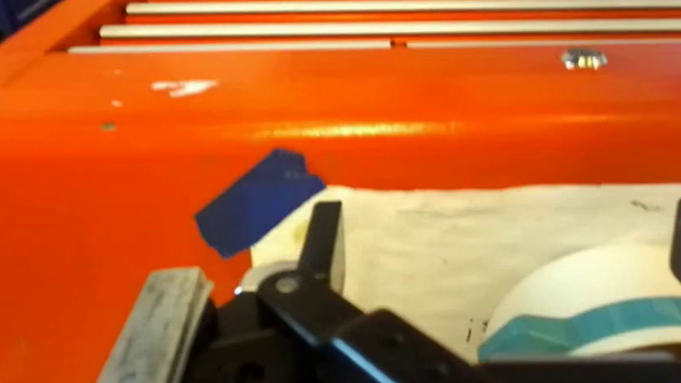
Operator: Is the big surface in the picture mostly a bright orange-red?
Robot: Yes, it is.
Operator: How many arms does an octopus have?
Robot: An octopus has eight arms.
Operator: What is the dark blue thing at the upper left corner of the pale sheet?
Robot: A piece of blue tape.
Operator: Can you tell me which is farther away, point column 121, row 172 or point column 386, row 36?
Robot: point column 386, row 36
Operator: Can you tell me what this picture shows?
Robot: A close view of an orange-red surface with light-coloured bars along the top, a pale sheet held by a piece of blue tape, a rounded white and teal object at the lower right, and black gripper parts at the bottom.
